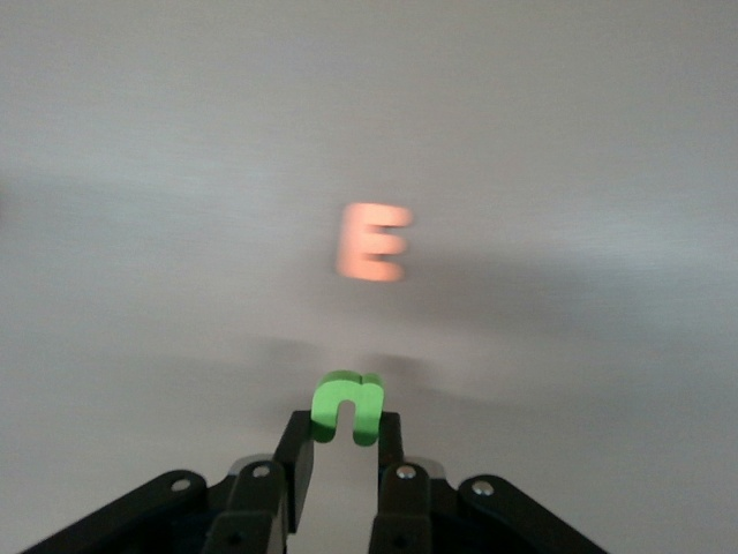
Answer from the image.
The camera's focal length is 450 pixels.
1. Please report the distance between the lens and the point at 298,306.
Maybe 20.0 cm.
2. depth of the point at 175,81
Maybe 19.2 cm.
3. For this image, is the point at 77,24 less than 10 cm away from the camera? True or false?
false
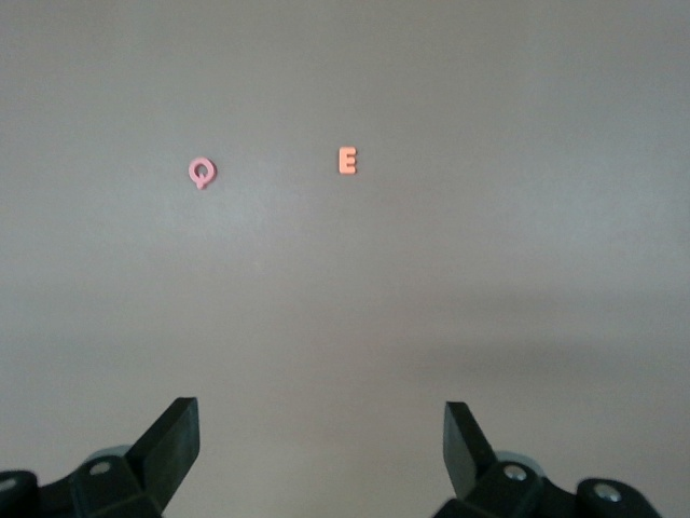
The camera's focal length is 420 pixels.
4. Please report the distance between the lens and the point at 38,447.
Maybe 57.6 cm.
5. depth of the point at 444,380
Maybe 54.6 cm.
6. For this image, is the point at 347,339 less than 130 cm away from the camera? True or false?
true
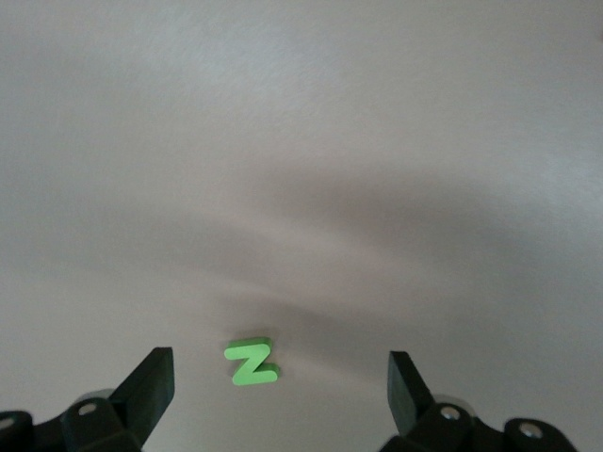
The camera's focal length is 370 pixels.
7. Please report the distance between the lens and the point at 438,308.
Maybe 23.3 cm.
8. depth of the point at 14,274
Maybe 25.5 cm.
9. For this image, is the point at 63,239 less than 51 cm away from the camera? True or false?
true
